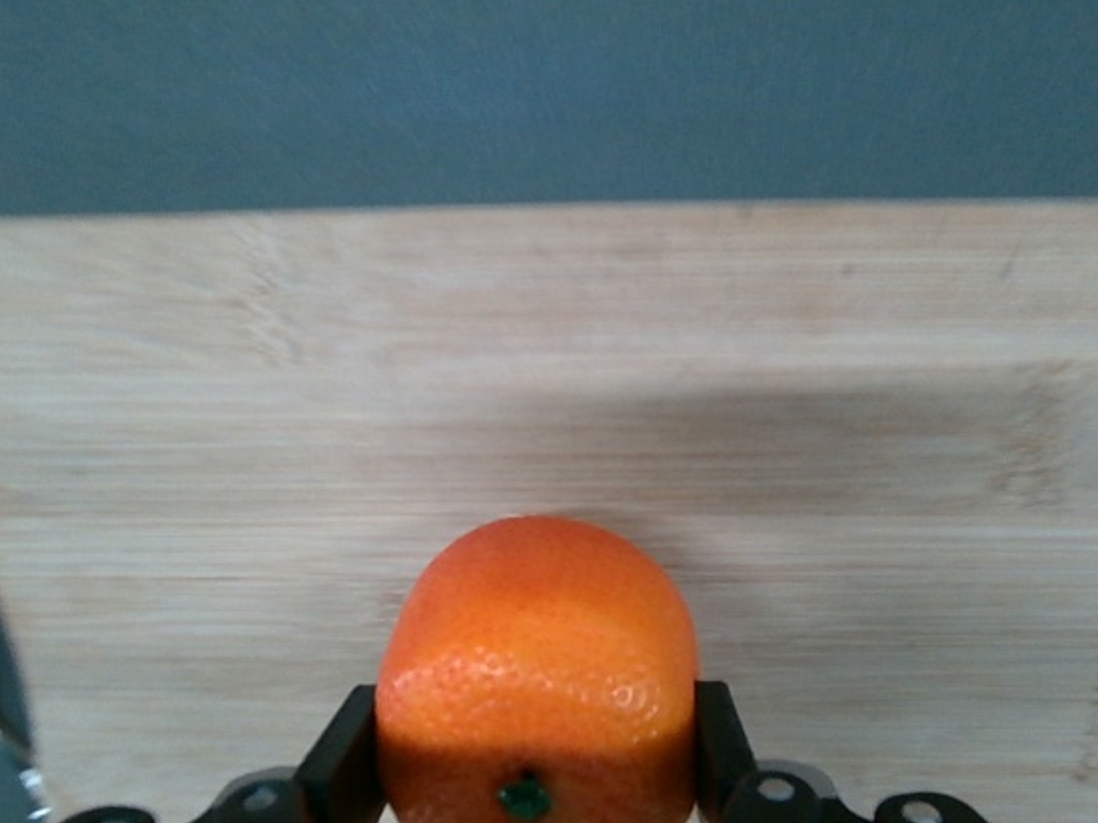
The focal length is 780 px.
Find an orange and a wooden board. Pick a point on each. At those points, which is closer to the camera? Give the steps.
Orange: at (538, 682), depth: about 12.8 cm
Wooden board: at (911, 440), depth: about 18.5 cm
Comparison: 12.8 < 18.5
Answer: orange
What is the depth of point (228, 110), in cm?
18.1
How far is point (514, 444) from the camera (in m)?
0.190
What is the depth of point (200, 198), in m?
0.187
